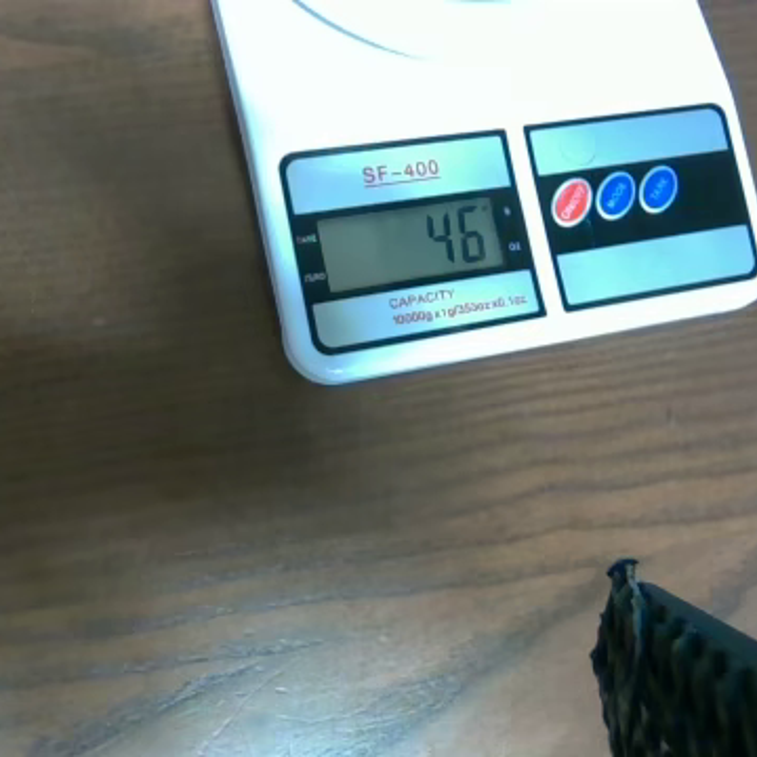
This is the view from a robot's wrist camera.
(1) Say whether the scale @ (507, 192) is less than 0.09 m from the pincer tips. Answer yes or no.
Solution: no
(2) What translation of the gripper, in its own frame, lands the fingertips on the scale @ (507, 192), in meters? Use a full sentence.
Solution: The TCP reaches the scale @ (507, 192) after a tool-frame translation of 0.065 m to the right, 0.035 m up and 0.127 m forward.
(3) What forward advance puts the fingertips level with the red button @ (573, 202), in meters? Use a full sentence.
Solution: Looking down the gripper's axis, the fingertips are behind the red button @ (573, 202) by 0.129 m.
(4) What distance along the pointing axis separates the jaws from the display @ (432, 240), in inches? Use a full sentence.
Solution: Ignoring sideways offset, the display @ (432, 240) is ahead of the fingertips along the gripper's pointing direction by 4.6 in.
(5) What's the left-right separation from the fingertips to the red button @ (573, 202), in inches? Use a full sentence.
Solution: I need to move sideways to line up with the red button @ (573, 202), and the move is 3.3 in to the right.
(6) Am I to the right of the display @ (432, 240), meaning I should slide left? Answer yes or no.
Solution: no
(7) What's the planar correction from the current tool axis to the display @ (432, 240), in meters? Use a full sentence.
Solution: Aligning the claw with the display @ (432, 240) in the gripper's frame takes 0.042 m to the right and 0.023 m up.
